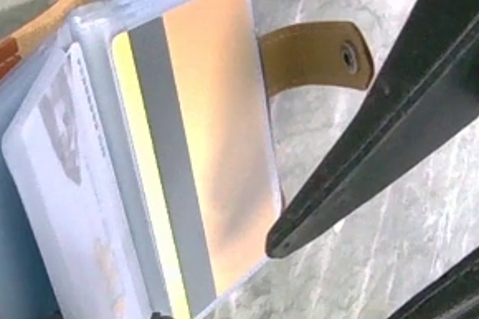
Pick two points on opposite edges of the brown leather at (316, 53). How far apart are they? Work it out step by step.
Actual size ≈ 1.9 cm
Endpoints: (314, 22), (319, 84)
Apparent size = √((319 − 314)² + (84 − 22)²) = 62 px
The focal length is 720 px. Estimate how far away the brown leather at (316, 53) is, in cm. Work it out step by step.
Distance from the camera = focal length × actual size ÷ apparent size = 720 × 1.9 ÷ 62 = 22.1 cm
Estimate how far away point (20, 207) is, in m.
0.13
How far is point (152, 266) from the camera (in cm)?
19.0
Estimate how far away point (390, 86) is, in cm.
16.0
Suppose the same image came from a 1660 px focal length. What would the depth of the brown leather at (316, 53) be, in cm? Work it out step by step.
Distance from the camera = focal length × actual size ÷ apparent size = 1660 × 1.9 ÷ 62 = 50.9 cm
